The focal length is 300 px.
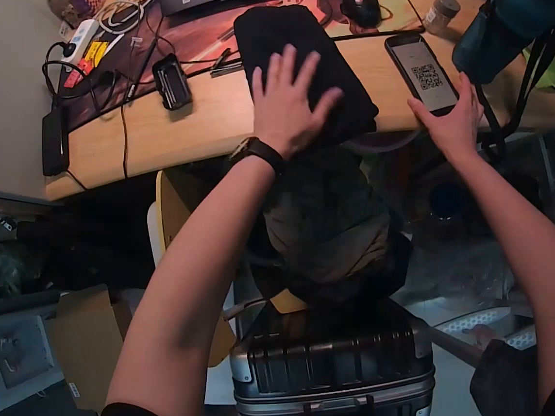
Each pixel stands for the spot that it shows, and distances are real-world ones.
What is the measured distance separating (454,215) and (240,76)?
93.3 cm

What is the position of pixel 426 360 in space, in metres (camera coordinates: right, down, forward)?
(0.292, 0.300, 0.481)

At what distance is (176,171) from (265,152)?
0.403 metres

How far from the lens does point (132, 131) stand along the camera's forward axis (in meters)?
0.482

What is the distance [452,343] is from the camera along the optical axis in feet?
1.932

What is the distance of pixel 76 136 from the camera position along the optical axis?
1.631ft

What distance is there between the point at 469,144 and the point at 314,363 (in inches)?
18.01

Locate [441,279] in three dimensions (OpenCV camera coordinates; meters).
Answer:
(0.656, 0.278, 1.042)

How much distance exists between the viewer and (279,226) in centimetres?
57.7

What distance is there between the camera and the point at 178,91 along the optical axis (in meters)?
0.473

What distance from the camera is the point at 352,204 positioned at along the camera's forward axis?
55.7cm

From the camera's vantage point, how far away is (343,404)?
0.463 metres

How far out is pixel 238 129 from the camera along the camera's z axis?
48.6 centimetres

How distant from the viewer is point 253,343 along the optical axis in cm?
55.8

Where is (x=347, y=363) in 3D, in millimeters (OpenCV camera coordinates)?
(125, 286, 487)
